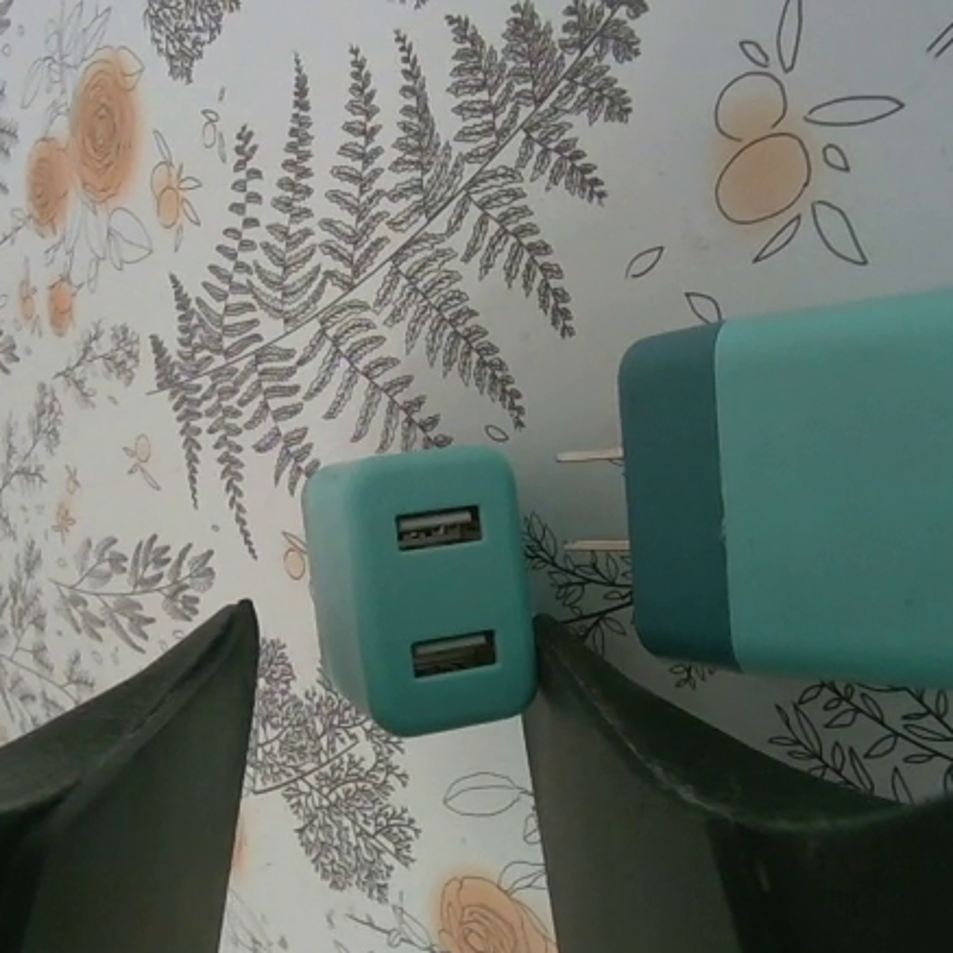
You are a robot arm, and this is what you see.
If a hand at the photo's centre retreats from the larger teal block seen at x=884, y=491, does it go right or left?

left

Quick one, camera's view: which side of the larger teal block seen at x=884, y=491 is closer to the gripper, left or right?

left

